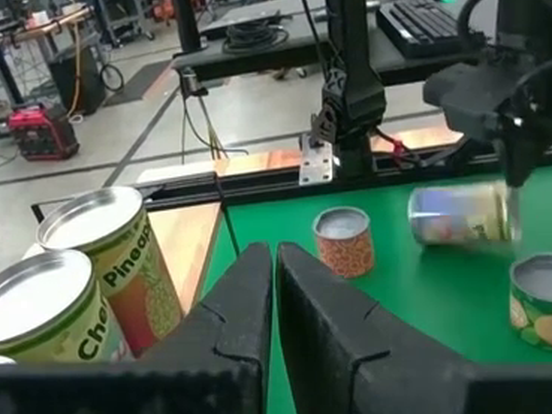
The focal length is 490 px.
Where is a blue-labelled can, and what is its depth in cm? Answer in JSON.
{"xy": [465, 212], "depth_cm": 51.6}
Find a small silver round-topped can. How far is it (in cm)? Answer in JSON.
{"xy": [36, 317], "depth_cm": 22.4}
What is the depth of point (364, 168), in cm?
70.7
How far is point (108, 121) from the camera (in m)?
4.096
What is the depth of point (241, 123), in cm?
339.2
